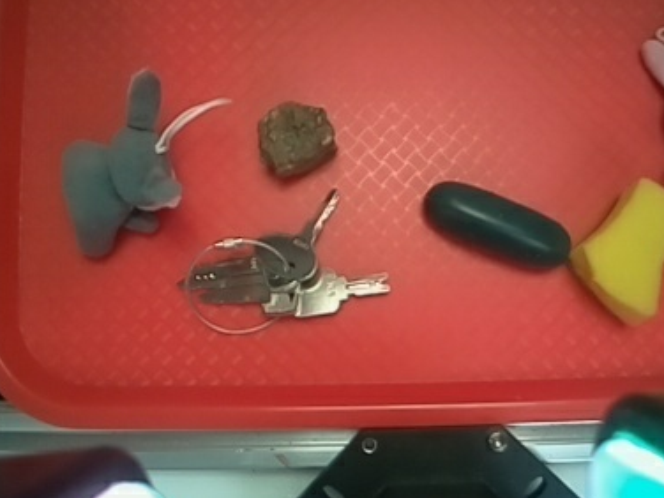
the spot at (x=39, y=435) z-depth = 29 centimetres
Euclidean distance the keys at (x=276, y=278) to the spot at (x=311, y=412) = 7 centimetres
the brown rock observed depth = 27 centimetres
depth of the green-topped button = no green-topped button in this image
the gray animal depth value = 26 centimetres
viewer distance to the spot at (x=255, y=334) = 29 centimetres
